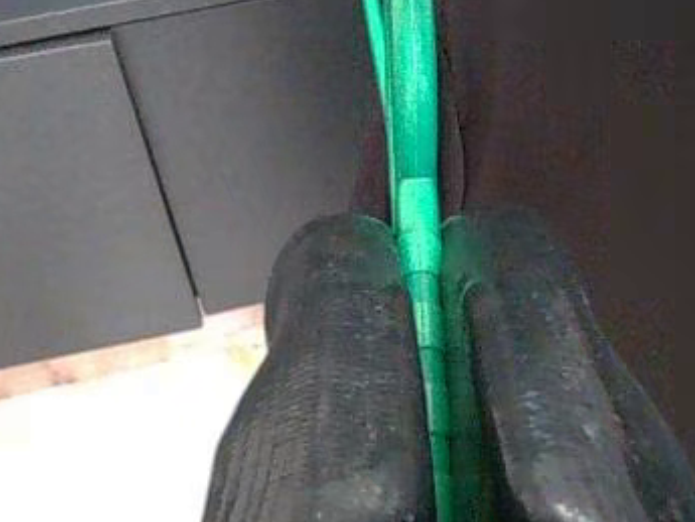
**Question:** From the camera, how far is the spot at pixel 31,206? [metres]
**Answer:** 0.615 metres.

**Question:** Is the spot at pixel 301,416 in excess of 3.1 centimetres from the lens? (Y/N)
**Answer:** Y.

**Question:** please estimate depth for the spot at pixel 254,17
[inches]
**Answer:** 21.0 inches.

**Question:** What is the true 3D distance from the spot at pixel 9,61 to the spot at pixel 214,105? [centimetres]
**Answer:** 13.8 centimetres.

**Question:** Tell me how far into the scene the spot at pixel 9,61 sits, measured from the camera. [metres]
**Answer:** 0.514 metres.

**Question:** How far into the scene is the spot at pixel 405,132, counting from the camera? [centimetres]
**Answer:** 10.6 centimetres.

